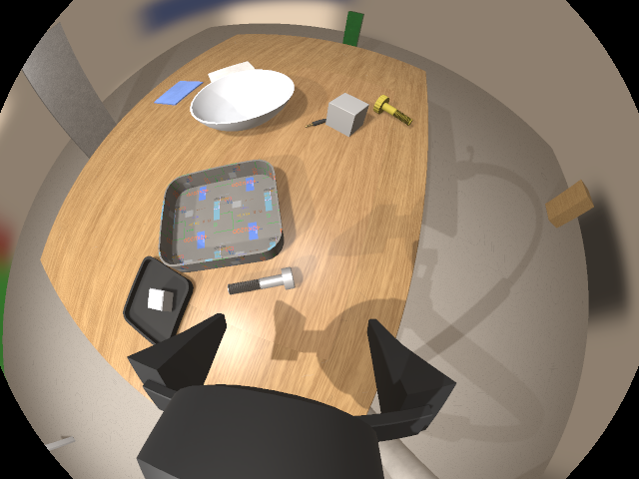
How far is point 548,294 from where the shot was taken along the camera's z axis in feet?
4.147

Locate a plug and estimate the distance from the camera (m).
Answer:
(317, 123), 0.306 m

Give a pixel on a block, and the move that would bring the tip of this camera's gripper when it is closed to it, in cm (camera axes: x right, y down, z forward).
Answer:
(160, 299), offset (-15.4, 0.7, 4.4)

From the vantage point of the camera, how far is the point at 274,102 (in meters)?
0.313

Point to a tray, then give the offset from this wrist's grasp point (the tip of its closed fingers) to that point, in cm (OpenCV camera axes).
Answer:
(221, 218), offset (-10.2, -8.4, 10.6)

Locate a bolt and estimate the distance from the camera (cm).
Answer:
(264, 282), 20.6 cm

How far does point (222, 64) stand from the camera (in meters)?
0.392

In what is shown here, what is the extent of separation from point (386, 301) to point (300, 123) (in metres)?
0.294

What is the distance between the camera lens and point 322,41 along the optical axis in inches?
18.90

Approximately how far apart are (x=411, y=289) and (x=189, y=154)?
4.178ft

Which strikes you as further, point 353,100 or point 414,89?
point 414,89

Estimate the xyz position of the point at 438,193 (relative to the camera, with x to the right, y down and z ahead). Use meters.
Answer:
(0.935, -0.364, 1.470)

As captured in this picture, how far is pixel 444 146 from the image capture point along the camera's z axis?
5.556 feet

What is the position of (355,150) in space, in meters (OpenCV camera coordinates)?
(0.055, -0.134, 0.300)

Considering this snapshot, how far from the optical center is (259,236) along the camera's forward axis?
0.237 metres

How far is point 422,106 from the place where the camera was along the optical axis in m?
0.377

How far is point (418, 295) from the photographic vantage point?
118.2 centimetres

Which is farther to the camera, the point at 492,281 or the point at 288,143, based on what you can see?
the point at 492,281

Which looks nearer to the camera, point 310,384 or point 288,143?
point 310,384

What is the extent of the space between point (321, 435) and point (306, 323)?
0.599 feet

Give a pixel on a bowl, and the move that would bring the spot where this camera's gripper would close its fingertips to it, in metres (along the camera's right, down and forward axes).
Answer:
(242, 100), offset (-0.126, -0.316, 0.186)

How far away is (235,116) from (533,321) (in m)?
2.498
